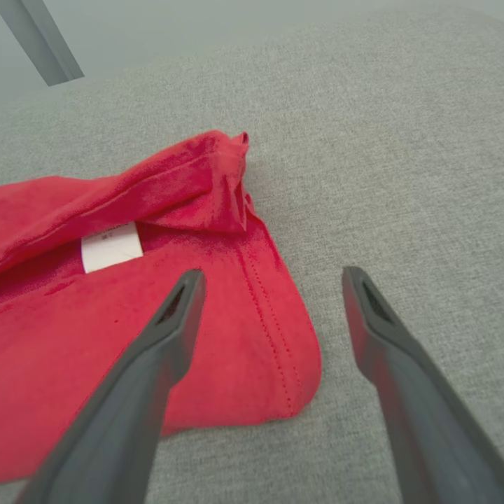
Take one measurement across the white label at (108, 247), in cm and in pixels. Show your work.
Real size ~ 2.9 cm
Edges: (81, 256), (139, 238)
Apparent size = sqrt((139 - 81)**2 + (256 - 238)**2) = 61 px
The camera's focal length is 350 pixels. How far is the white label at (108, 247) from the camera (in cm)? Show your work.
Distance from the camera = focal length * real size / apparent size = 350 * 2.9 / 61 = 16.6 cm
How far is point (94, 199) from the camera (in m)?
0.147
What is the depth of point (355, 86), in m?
0.238
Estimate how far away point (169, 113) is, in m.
0.248
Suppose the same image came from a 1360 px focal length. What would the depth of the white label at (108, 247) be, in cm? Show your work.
Distance from the camera = focal length * real size / apparent size = 1360 * 2.9 / 61 = 64.7 cm
